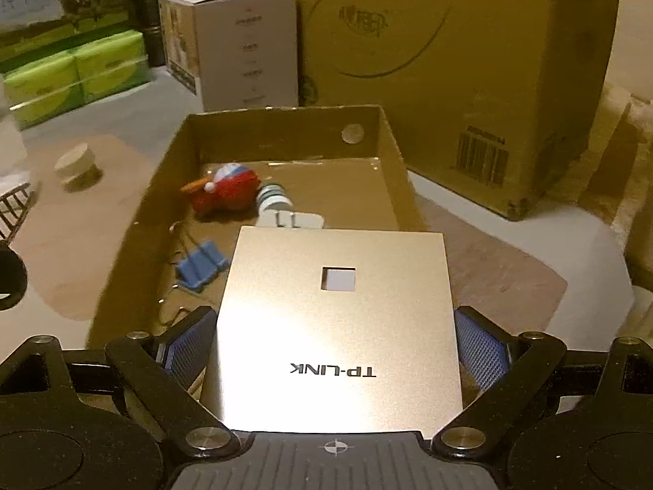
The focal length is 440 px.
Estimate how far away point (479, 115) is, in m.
0.377
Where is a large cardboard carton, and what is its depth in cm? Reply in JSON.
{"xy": [441, 38], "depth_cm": 36.8}
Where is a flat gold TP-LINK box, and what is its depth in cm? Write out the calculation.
Location: (336, 324)
Endpoints: (216, 328), (455, 336)
Apparent span = sqrt((455 - 216)^2 + (336 - 328)^2) = 239 px
True span ≈ 7.3 cm
Depth = focal length * true span / apparent span = 440 * 7.3 / 239 = 13.4 cm
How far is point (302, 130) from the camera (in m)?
0.464
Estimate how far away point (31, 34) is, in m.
0.562
